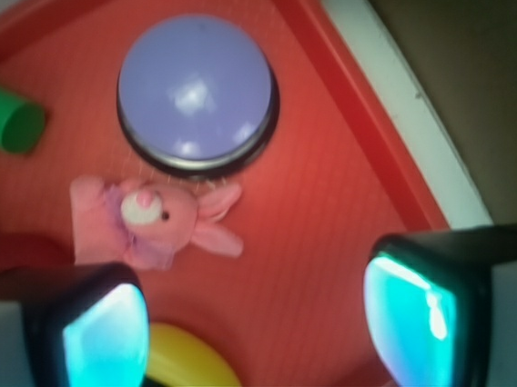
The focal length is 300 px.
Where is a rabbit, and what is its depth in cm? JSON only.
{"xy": [152, 220], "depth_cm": 13.3}
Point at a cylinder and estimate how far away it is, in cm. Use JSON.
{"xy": [10, 119], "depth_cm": 13.6}
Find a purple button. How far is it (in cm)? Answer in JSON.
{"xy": [196, 93], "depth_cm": 13.3}
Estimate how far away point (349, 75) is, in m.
0.165
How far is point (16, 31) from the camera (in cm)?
15.5
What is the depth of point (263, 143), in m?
0.157
